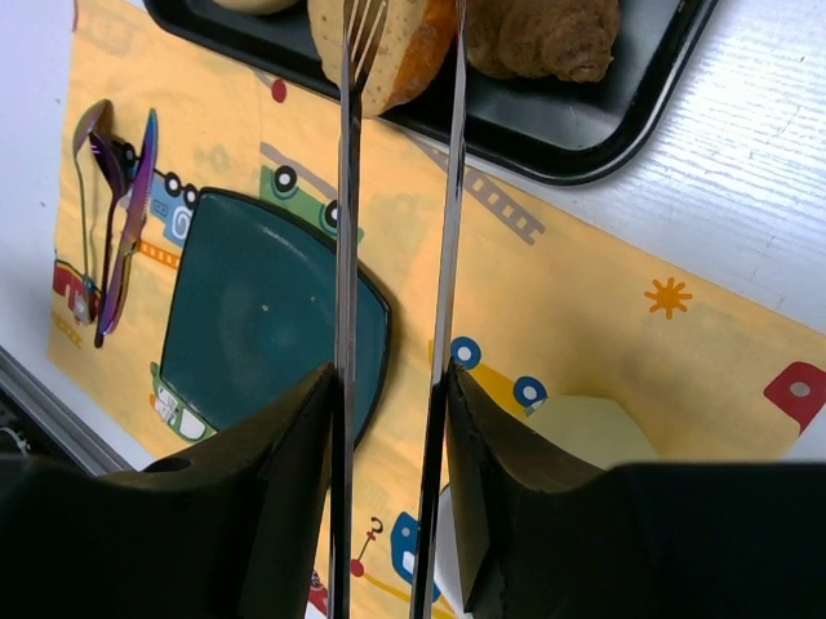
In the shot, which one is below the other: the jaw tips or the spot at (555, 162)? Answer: The jaw tips.
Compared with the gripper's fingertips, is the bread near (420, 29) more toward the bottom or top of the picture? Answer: Top.
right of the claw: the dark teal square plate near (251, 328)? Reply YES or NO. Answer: NO.
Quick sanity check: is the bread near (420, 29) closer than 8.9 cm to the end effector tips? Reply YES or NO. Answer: NO.
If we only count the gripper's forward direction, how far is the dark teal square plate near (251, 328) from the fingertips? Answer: 140 mm.
